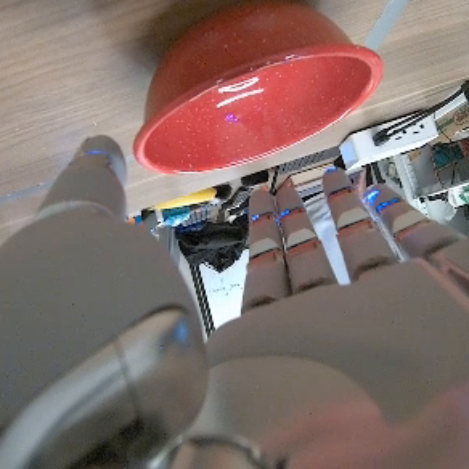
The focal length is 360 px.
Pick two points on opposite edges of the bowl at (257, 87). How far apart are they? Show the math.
Real size ~ 10.7 cm
Opposite edges: (142, 126), (347, 41)
Size in pixels = sqrt((347 - 142)**2 + (126 - 41)**2) = 222 px
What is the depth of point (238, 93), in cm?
28.8
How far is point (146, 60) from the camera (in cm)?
22.3
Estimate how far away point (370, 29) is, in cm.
27.7
